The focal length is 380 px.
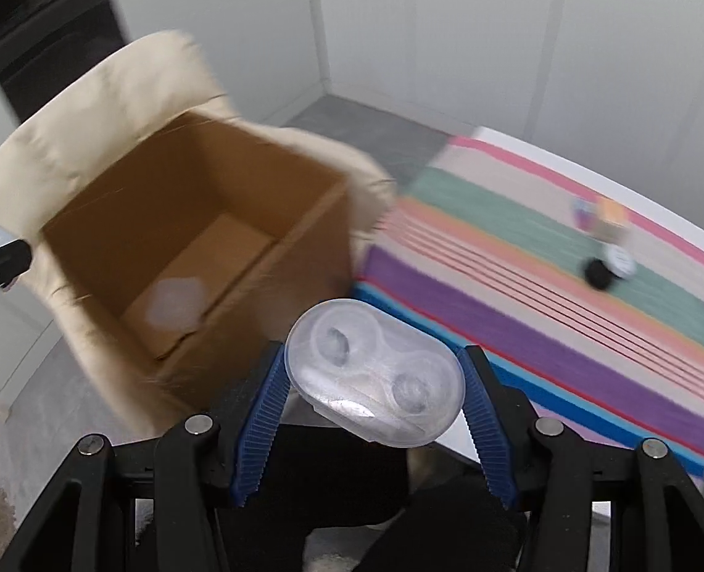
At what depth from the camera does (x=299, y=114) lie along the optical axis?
149.2 centimetres

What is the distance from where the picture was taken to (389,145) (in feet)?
4.348

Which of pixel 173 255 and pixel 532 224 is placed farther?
pixel 173 255

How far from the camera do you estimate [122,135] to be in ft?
1.807

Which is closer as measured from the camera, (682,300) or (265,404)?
(265,404)

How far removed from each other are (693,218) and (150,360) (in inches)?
58.22

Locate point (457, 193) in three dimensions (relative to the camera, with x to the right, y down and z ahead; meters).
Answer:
(0.165, -0.144, 0.570)

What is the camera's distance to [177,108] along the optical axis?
58.0cm

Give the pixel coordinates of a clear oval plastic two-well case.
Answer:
(374, 373)

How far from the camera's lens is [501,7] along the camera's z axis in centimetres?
81.3

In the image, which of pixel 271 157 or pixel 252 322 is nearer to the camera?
pixel 252 322

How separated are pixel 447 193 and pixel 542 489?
0.556 metres

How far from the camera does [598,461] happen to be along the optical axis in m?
0.065

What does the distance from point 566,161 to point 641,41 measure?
0.532 meters

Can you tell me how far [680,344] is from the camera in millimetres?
394

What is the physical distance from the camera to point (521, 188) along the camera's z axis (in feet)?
1.860

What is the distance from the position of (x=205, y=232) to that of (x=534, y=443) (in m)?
0.633

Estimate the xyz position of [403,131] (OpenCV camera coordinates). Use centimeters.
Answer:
(19.3, -58.9, 136.4)
